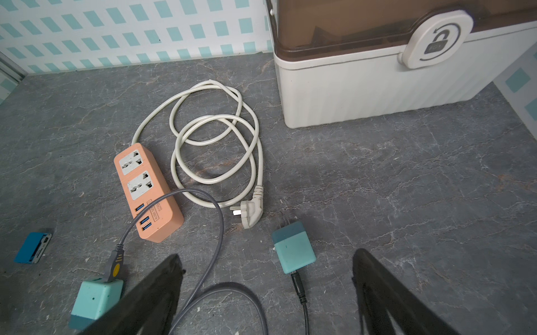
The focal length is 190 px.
Query: Which side would I find the teal charger located at (294, 251) on relative to my fingers, left or right?
Result: right
Query: What is the depth gap between the gripper fingertips and the orange power strip located at (148, 188), along the approach direction only? Roughly is fine.
Result: 172mm
Query: From the fingertips, how far forward (along the gripper axis) is the teal charger located at (294, 251)? Roughly is fine.
Result: 94mm
Query: If you want to line up with the orange power strip located at (148, 188), is it a left or a right move?
Result: left
